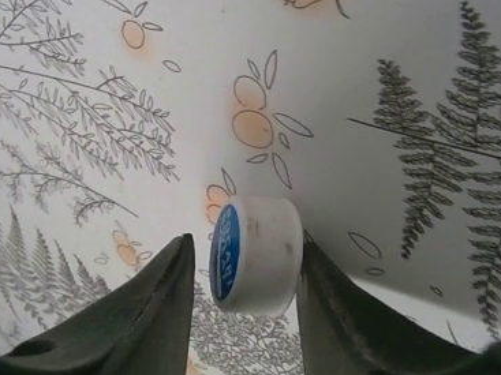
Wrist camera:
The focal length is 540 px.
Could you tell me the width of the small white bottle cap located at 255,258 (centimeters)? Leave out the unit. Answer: 2.4
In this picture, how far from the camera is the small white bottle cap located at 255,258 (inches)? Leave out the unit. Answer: 5.1
